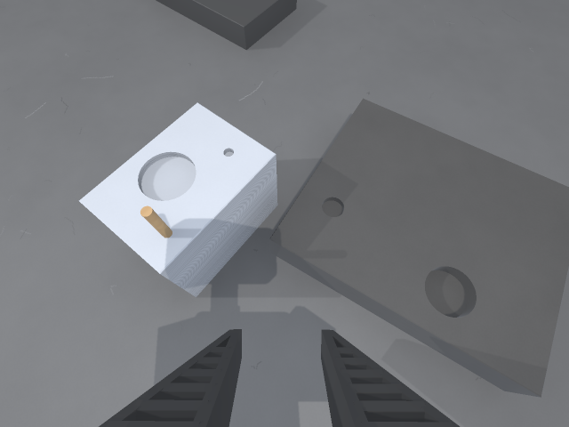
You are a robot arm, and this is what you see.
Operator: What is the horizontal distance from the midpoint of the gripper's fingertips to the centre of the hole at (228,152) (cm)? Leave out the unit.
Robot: 9.4
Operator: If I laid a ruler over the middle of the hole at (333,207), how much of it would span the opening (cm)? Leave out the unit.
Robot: 1.3
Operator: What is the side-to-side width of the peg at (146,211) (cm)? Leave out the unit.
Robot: 0.5
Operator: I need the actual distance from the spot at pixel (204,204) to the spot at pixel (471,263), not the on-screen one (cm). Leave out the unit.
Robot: 14.6
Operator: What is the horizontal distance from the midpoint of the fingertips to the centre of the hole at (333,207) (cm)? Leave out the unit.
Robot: 8.1
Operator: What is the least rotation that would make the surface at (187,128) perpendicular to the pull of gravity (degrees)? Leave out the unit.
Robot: 0
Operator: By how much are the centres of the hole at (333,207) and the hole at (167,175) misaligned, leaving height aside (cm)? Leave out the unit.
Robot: 8.7
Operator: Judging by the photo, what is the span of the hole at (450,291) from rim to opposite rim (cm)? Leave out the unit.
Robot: 2.7
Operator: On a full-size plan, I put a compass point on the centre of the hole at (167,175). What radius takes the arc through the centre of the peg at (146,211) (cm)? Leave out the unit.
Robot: 3.1
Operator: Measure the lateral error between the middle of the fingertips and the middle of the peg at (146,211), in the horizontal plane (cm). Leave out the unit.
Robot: 6.9
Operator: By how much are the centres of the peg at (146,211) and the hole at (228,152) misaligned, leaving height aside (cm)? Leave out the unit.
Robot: 5.1
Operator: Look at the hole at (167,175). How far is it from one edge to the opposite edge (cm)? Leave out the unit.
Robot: 2.8
